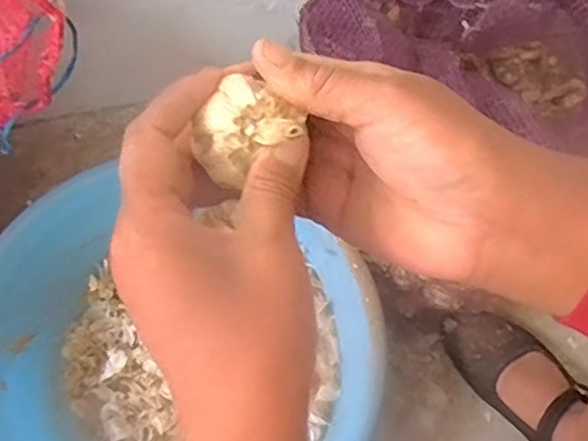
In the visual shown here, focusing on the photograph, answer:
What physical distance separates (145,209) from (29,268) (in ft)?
1.679

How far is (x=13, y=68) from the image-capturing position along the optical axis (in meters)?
0.400

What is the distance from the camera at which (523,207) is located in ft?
0.738

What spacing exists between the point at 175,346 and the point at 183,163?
8.5cm

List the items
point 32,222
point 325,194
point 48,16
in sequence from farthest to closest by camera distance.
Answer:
point 32,222 > point 48,16 > point 325,194

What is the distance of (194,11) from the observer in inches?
27.11

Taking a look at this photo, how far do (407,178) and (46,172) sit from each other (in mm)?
686

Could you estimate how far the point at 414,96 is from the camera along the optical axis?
0.755 ft

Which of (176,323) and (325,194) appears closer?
(176,323)

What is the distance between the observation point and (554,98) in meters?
0.700

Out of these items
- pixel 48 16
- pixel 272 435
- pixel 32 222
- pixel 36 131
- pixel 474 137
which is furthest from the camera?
pixel 36 131

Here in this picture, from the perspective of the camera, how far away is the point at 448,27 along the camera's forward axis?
0.581m

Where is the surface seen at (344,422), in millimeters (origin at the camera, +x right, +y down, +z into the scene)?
(49, 194, 592)

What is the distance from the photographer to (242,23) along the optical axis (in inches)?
28.20

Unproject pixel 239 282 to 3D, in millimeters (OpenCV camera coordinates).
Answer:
(-18, 21, 207)

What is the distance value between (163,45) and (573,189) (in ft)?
1.988

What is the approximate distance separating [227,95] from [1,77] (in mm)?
228

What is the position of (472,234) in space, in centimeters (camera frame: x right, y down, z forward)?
(6.8, 0.5, 23.5)

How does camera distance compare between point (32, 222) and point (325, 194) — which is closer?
point (325, 194)

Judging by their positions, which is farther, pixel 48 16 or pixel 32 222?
pixel 32 222

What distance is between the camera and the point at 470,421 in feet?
2.268

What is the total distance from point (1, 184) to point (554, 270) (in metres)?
0.751

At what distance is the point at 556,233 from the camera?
228 millimetres
